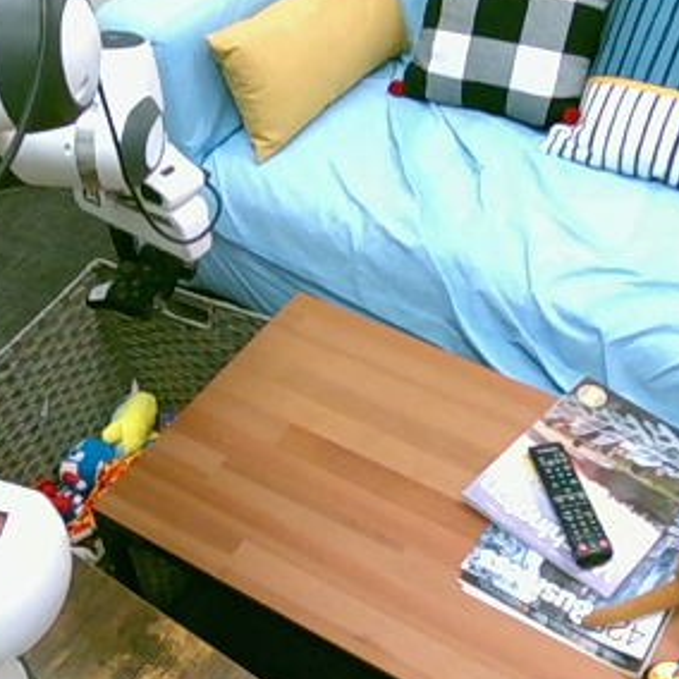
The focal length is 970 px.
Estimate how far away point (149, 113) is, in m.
1.015
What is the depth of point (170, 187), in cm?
111.9
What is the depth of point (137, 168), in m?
1.010
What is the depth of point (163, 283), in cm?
125.8
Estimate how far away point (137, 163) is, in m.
1.007
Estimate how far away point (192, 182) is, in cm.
113.5
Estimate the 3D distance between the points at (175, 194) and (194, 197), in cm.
3.8
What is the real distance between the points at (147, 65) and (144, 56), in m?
0.010
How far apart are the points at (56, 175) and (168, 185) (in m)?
0.146
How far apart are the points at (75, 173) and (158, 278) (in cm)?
26.2
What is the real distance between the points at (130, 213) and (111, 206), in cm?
3.2
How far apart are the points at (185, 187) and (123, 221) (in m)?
0.127
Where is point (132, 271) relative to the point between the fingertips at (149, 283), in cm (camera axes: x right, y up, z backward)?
-2.2, 1.6, 0.1
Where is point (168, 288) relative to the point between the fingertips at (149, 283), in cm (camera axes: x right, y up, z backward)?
2.9, -0.8, 2.0
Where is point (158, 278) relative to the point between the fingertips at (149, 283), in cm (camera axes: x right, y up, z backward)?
2.1, 0.2, 4.1
